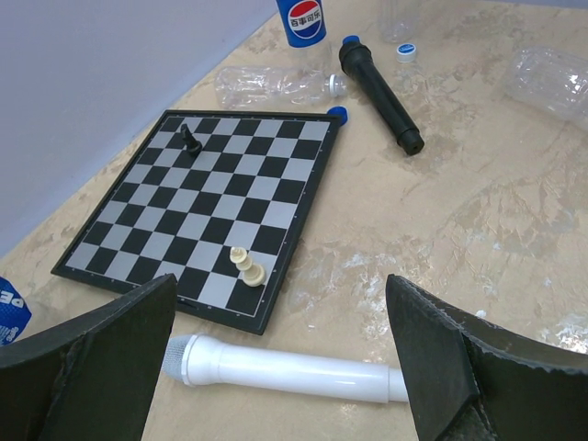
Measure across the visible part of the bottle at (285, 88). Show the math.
Actual size ≈ 20.7 cm
Endpoints: (215, 87), (346, 90)
Size in the image = √((346 - 215)² + (90 - 87)²) = 131 px
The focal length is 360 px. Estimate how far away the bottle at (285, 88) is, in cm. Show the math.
Depth = focal length × actual size / size in the image = 360 × 20.7 / 131 = 56.9 cm
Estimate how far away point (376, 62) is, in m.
0.577
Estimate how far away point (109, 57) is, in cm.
56.9
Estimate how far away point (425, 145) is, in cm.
45.9
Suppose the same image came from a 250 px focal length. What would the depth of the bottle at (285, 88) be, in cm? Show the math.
Depth = focal length × actual size / size in the image = 250 × 20.7 / 131 = 39.5 cm
